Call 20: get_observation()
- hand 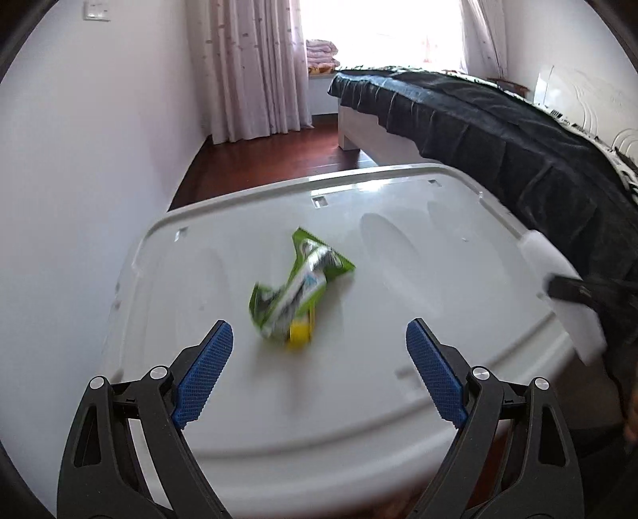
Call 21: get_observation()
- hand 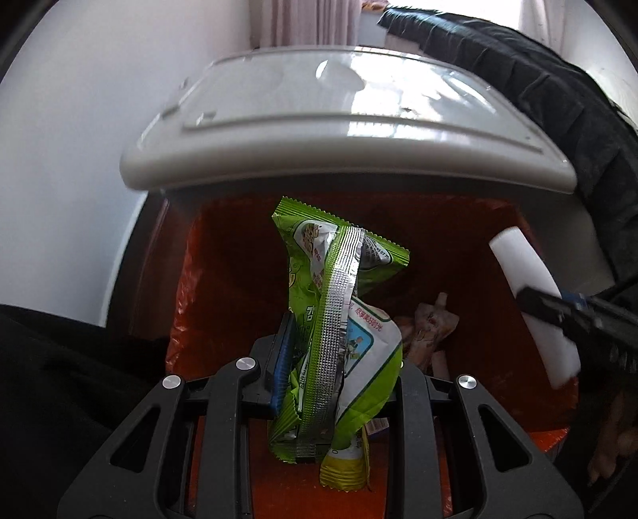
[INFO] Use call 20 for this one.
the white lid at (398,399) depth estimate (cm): 17.4
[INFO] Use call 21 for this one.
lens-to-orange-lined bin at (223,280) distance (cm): 22.1
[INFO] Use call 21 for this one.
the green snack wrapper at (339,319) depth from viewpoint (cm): 8.0
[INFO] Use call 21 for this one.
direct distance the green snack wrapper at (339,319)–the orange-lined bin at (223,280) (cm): 17.1
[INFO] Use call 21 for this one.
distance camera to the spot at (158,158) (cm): 17.4
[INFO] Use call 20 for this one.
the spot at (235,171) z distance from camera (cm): 135.3
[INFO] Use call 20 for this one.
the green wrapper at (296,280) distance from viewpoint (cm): 22.2
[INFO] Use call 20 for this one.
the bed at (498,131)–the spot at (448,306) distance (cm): 39.8
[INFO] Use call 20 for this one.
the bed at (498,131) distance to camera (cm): 35.0
